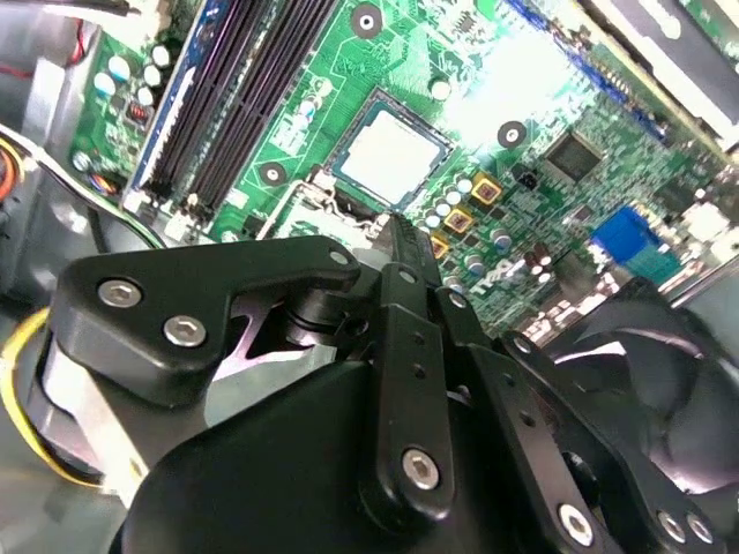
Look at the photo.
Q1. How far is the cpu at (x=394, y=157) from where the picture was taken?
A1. 19.4 cm.

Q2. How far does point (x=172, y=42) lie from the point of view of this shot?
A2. 17.0 cm.

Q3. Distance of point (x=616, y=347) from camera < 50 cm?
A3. Yep.

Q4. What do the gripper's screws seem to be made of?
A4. They seem to be made of silvery metal.

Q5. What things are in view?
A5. Green circuit board, CPU, memory slots, wires, black gripper

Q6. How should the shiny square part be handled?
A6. Hold it gently by its edges and lift it straight up, without touching its underside.

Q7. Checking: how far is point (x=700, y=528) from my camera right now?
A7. 8.6 cm.

